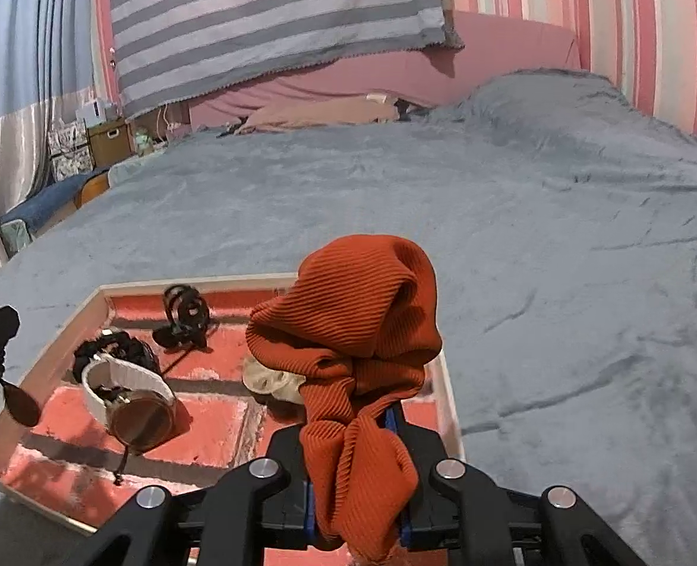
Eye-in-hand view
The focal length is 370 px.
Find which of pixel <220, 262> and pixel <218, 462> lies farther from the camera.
Pixel <220, 262>
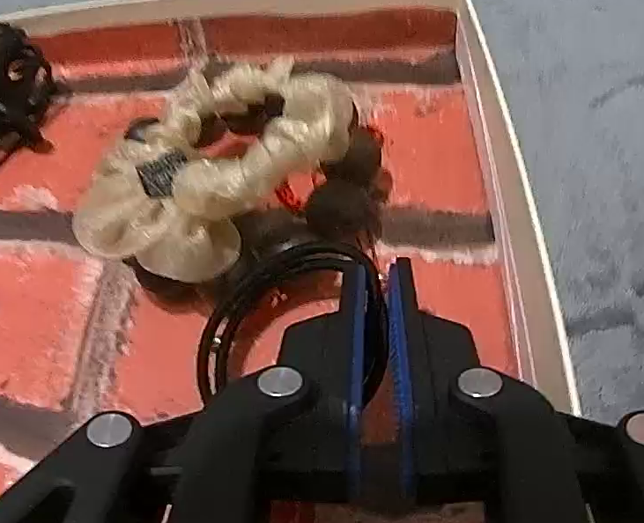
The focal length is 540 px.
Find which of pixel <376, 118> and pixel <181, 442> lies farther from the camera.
Pixel <376, 118>
